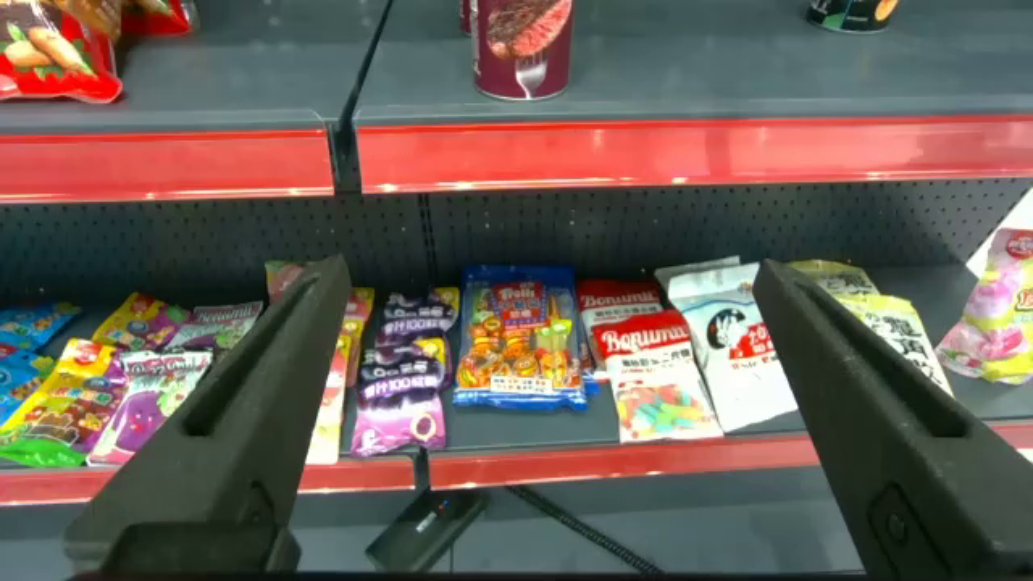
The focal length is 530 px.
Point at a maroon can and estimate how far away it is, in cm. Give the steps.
Location: (522, 31)
Edge pixels: (475, 50), (570, 50)
Size in pixels = 570 - 475 = 95 px
Actual size: about 6.1 cm
Depth = focal length * actual size / size in pixels = 530 * 6.1 / 95 = 34.0 cm
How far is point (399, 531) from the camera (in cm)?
89.7
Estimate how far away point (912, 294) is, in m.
0.80
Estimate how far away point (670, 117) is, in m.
0.33
